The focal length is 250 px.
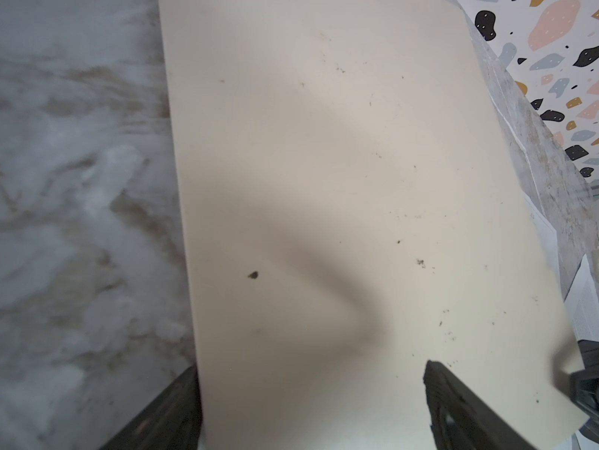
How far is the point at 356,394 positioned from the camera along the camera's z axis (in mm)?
107

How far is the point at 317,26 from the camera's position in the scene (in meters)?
0.152

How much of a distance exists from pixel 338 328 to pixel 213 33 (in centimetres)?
14.1

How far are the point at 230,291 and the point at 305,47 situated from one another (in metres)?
0.126

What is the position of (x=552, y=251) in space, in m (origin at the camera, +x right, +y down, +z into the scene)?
(0.387, 0.037, 0.357)

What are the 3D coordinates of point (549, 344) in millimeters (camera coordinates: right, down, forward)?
(164, 73, 151)

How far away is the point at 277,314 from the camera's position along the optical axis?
0.342ft

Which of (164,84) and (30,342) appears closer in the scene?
(30,342)

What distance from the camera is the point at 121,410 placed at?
0.094 metres

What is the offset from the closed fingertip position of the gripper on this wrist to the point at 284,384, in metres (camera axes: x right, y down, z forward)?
(-0.011, 0.005, 0.007)

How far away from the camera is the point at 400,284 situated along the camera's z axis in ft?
0.405

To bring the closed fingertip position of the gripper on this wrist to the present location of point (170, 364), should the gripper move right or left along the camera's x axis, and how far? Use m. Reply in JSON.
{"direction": "left", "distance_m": 0.057}

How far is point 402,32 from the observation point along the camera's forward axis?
0.619 feet

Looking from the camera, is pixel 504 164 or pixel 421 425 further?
pixel 504 164

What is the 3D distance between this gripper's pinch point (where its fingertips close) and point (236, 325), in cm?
3.5

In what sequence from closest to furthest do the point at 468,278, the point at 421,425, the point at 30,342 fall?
the point at 30,342 → the point at 421,425 → the point at 468,278

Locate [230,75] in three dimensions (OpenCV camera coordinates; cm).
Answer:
(-3.1, -6.4, 12.1)

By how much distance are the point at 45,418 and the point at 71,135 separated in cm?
9.3

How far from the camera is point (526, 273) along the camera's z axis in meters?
0.162

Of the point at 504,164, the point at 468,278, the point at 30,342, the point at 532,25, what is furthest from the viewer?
the point at 532,25

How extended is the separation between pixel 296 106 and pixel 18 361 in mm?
138

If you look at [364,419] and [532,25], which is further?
[532,25]

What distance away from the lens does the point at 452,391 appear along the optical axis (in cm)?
7.1

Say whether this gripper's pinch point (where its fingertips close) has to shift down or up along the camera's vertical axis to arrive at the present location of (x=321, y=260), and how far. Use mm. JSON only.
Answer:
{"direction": "up", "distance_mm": 39}

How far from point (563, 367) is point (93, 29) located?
311mm

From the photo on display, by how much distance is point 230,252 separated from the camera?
0.342 ft

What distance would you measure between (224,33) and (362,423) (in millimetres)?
179
